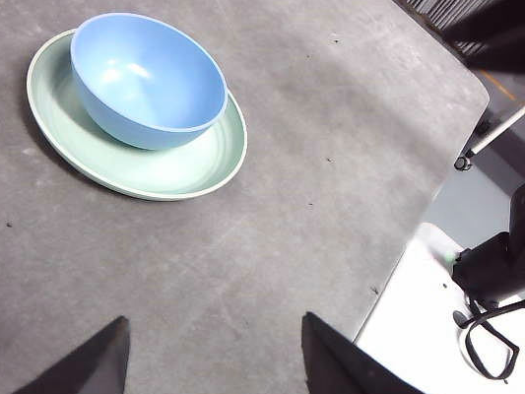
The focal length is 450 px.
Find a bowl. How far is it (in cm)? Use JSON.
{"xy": [152, 87], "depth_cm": 44.4}
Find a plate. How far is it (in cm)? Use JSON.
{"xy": [188, 170], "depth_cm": 41.7}
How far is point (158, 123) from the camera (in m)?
0.427
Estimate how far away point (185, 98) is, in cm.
43.7
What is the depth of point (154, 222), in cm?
37.3
